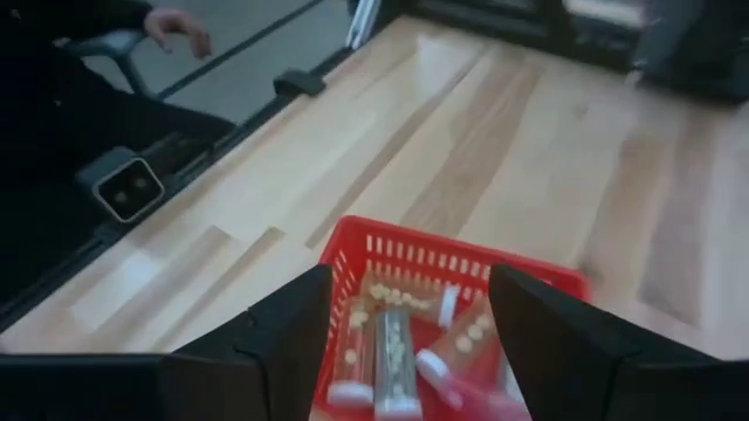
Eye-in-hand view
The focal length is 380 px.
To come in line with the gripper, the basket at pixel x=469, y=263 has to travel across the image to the left.
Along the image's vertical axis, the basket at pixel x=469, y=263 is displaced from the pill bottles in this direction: up.
